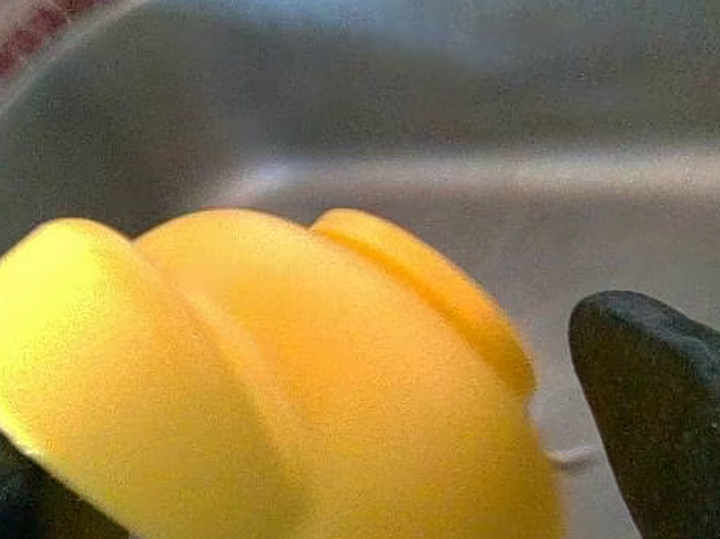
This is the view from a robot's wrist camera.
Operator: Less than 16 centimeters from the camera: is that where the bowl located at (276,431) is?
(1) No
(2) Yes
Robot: (2) Yes
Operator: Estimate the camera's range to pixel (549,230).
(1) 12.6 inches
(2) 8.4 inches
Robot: (1) 12.6 inches
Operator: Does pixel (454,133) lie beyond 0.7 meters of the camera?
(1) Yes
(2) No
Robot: (2) No
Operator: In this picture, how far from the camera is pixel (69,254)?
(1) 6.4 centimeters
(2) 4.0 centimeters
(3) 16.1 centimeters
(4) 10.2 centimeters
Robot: (1) 6.4 centimeters
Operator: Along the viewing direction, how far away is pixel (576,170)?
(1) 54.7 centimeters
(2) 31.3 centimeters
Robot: (2) 31.3 centimeters
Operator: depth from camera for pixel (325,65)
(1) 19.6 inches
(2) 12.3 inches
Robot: (2) 12.3 inches
